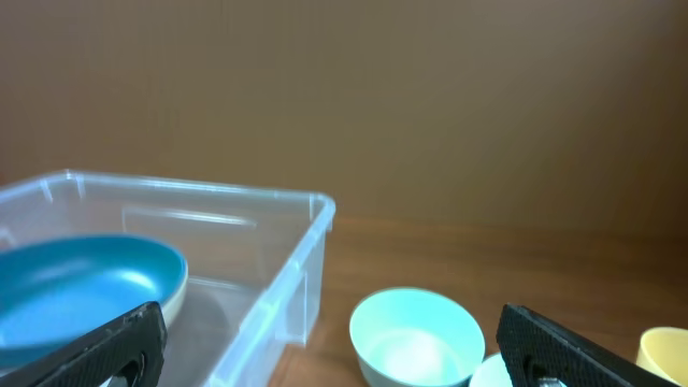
left or right to line up w/ the yellow cup near (662,353)?
[A] left
[B] right
-> B
left or right to line up w/ the white bowl near (416,333)?
[A] right
[B] left
-> A
Tell me the along-axis distance from the gripper's tips to the yellow cup near (662,353).
[A] 12 cm
[B] 5 cm
[C] 26 cm
-> A
